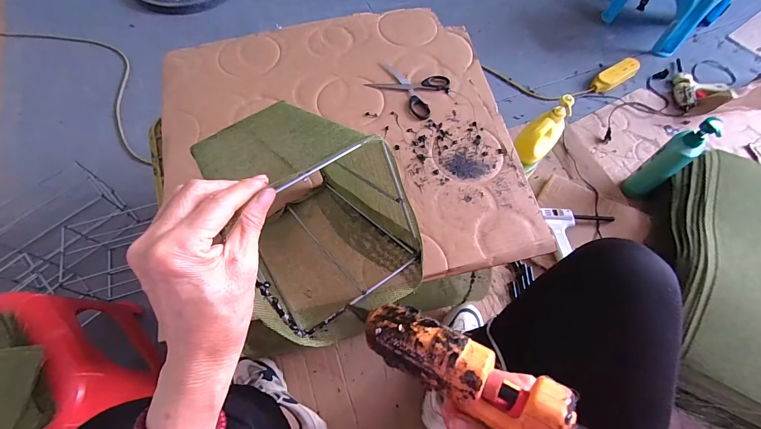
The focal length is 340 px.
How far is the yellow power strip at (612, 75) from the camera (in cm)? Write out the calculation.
Opposite edges: (591, 88), (639, 61)
True size across the view ~ 18.3 cm
Size in pixels = sqrt((639 - 591)**2 + (88 - 61)**2) = 55 px
Distance from the camera = focal length * true size / size in pixels = 340 * 18.3 / 55 = 113.1 cm
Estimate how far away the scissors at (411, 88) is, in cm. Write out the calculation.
Opposite edges: (366, 83), (423, 120)
True size across the view ~ 12.4 cm
Size in pixels = sqrt((423 - 366)**2 + (120 - 83)**2) = 68 px
Distance from the camera = focal length * true size / size in pixels = 340 * 12.4 / 68 = 62.0 cm
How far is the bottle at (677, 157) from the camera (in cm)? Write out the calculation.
Opposite edges: (623, 194), (720, 119)
True size across the view ~ 30.1 cm
Size in pixels = sqrt((720 - 623)**2 + (194 - 119)**2) = 123 px
Distance from the camera = focal length * true size / size in pixels = 340 * 30.1 / 123 = 83.2 cm
